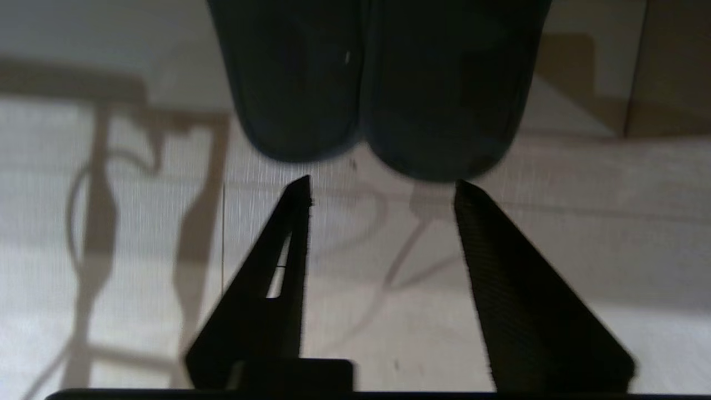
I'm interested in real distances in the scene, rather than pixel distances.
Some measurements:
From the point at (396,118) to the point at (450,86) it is 2.8 cm.
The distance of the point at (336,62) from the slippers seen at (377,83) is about 2.4 cm.
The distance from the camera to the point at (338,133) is 18.0 cm.
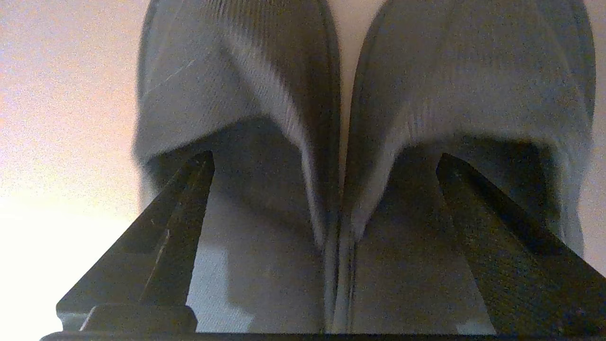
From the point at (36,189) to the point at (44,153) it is 2.0 cm.
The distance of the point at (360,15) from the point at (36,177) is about 19.2 cm.
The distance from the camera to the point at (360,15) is 15.0 cm.
